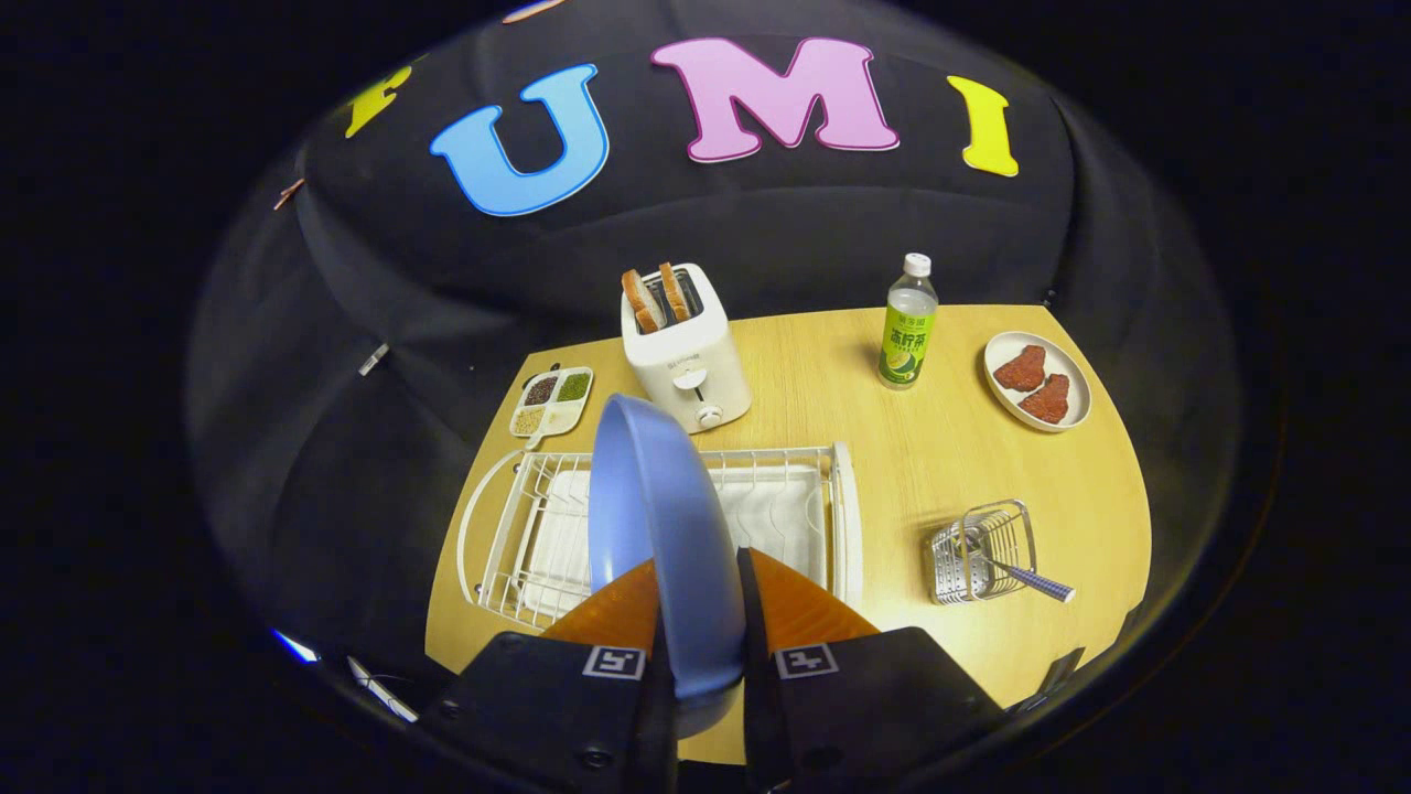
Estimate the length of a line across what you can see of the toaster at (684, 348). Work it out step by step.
Real size: about 11.1 cm
Edge pixels: (632, 366), (731, 333)
Size in the image = sqrt((731 - 632)^2 + (366 - 333)^2) = 104 px
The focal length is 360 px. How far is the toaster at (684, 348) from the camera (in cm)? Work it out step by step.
Distance = focal length * real size / size in the image = 360 * 11.1 / 104 = 38.4 cm
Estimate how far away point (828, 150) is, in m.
0.39
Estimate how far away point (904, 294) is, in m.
0.35
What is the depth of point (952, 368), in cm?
44.8
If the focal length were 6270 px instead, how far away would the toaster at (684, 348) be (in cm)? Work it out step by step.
Distance = focal length * real size / size in the image = 6270 * 11.1 / 104 = 669.2 cm
